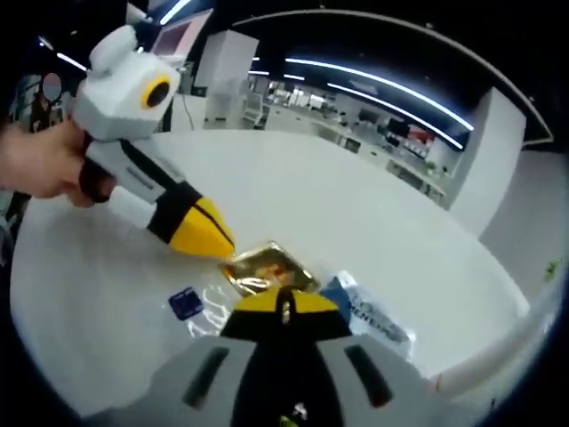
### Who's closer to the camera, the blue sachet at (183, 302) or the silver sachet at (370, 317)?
blue sachet

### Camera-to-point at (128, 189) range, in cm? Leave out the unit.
8.2

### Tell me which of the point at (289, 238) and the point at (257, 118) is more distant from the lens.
point at (257, 118)

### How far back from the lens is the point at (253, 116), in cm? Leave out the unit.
313.9

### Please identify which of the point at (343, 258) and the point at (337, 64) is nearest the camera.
point at (343, 258)

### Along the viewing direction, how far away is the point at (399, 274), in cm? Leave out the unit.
19.7

